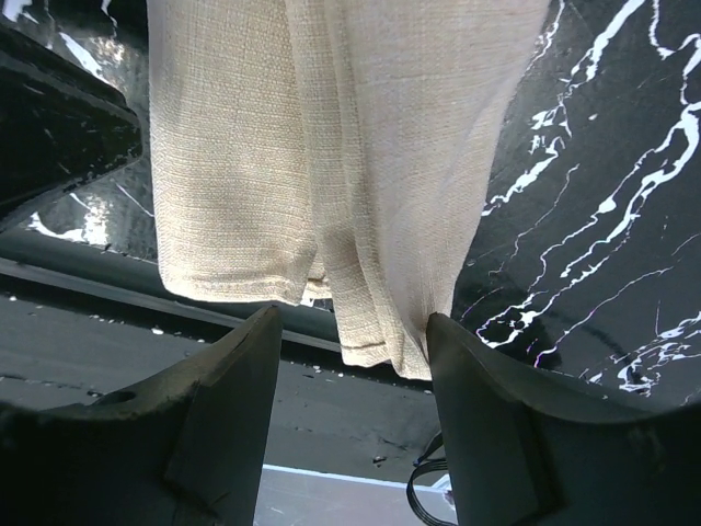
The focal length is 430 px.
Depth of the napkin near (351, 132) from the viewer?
approximately 10.9 cm
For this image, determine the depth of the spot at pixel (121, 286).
approximately 19.6 cm
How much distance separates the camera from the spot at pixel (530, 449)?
approximately 6.3 cm
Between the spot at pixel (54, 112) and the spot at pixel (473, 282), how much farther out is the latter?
approximately 12.0 cm
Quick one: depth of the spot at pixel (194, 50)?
approximately 11.6 cm
